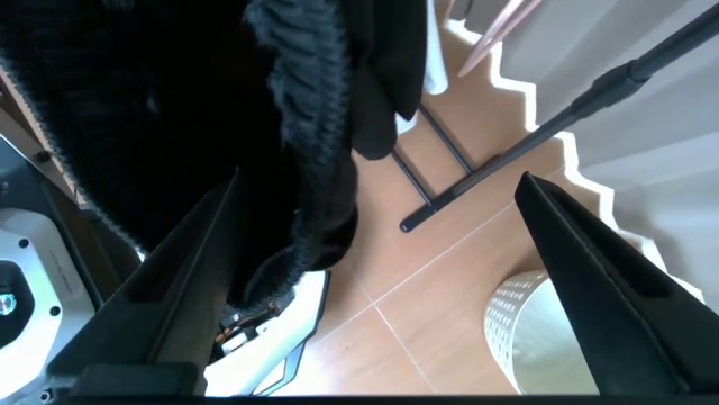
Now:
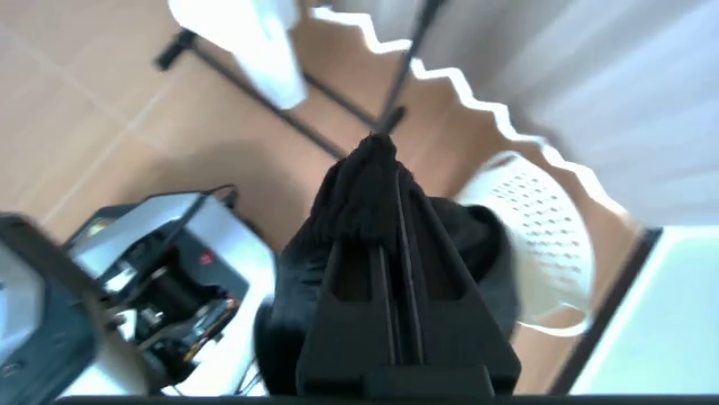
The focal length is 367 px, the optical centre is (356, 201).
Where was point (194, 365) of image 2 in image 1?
[225, 352]
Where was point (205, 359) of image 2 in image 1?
[235, 350]
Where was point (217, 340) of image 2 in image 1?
[250, 337]
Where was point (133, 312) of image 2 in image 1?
hidden
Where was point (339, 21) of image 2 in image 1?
[465, 45]
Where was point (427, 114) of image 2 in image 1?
[530, 167]
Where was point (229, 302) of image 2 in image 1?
[272, 300]
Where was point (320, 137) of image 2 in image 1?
[409, 160]
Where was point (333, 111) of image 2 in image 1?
[429, 137]
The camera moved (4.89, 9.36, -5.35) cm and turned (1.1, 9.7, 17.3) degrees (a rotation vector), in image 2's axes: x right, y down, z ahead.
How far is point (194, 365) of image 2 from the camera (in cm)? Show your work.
In image 1: (225, 352)
Lens distortion: small
With the camera's turn undone = (225, 352) rotated by (-1.1, -9.7, -17.3) degrees = (207, 415)
Shift in y = 415 - 365 = 50 px
Pixels from centre = 415 - 201 = 214 px
Depth = (focal length * move down - pixels from centre * move ahead) / shift = (367 * 9.36 - 214 * (-5.35)) / 50 = (3435.12 - (-1144.9)) / 50 = 4580.02 / 50 = 91.6 cm
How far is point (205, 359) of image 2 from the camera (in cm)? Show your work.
In image 1: (235, 350)
Lens distortion: small
With the camera's turn undone = (235, 350) rotated by (-1.1, -9.7, -17.3) degrees = (217, 409)
Shift in y = 409 - 359 = 50 px
Pixels from centre = 409 - 201 = 208 px
Depth = (focal length * move down - pixels from centre * move ahead) / shift = (367 * 9.36 - 208 * (-5.35)) / 50 = (3435.12 - (-1112.8)) / 50 = 4547.92 / 50 = 91.0 cm
